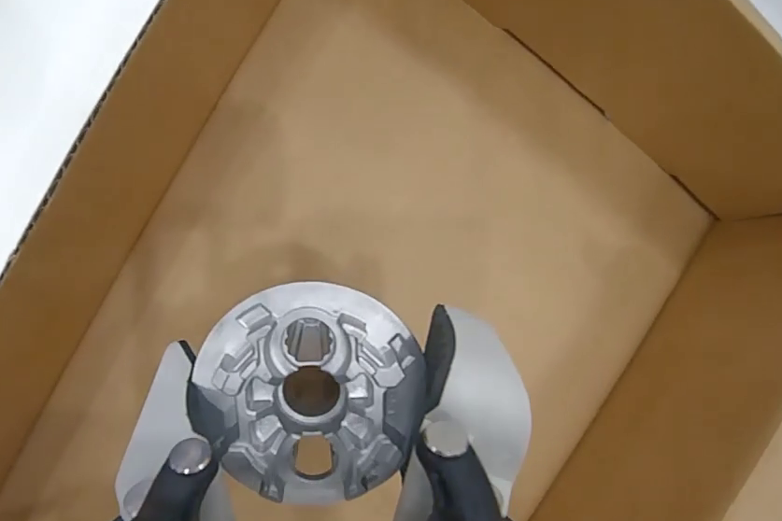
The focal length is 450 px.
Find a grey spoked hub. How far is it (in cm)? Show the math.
Position in the image: (304, 361)
Opposite edges: (266, 496), (347, 288)
Size in pixels = sqrt((347 - 266)^2 + (496 - 288)^2) = 223 px
Physical size: about 5.3 cm
Distance = focal length * physical size / size in pixels = 450 * 5.3 / 223 = 10.7 cm
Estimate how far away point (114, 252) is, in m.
0.152
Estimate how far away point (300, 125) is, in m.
0.169
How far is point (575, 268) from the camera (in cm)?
18.8
